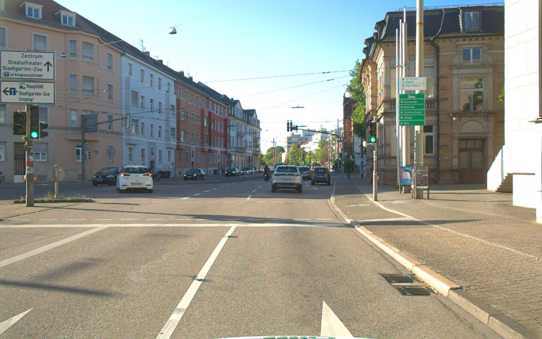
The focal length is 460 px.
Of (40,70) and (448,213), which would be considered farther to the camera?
(40,70)

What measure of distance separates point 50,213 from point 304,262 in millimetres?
9421

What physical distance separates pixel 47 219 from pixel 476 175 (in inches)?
1135

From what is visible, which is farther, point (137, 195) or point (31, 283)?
point (137, 195)

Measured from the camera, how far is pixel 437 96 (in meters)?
32.2

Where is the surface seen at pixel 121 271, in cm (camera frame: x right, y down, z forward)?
(-219, 143, 649)

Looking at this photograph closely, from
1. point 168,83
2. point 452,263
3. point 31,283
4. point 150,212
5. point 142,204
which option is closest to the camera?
point 31,283

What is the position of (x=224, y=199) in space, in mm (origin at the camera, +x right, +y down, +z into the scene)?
(-2194, 1354, 19593)

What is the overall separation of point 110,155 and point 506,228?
4819 cm

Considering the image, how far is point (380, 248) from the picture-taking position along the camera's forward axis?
8.68 m

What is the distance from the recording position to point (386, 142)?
3339cm

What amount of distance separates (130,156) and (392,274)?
5534cm

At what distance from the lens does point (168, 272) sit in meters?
6.51

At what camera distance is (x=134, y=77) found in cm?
5875

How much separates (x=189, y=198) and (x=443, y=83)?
2115cm

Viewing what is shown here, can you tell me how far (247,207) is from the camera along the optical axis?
649 inches

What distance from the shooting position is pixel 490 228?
396 inches

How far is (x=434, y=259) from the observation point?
727 cm

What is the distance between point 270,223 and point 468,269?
20.7 feet

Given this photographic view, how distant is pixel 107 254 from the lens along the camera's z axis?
24.8 ft

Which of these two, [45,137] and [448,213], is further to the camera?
[45,137]

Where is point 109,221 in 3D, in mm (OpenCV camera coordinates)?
(-4382, 1370, 12026)

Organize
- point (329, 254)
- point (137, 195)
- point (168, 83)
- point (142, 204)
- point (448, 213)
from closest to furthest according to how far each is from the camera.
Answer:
point (329, 254)
point (448, 213)
point (142, 204)
point (137, 195)
point (168, 83)
